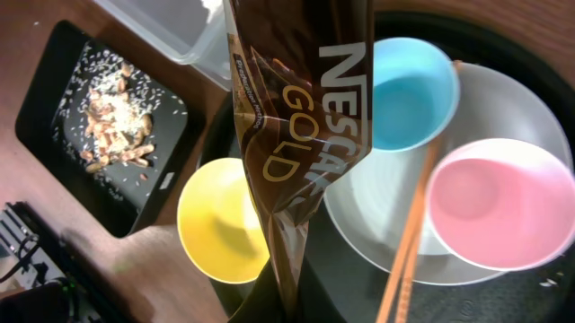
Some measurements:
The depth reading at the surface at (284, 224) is 76 mm.
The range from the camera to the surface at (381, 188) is 273 mm.
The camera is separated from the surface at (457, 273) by 238 mm.
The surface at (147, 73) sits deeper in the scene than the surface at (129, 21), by 123 mm.
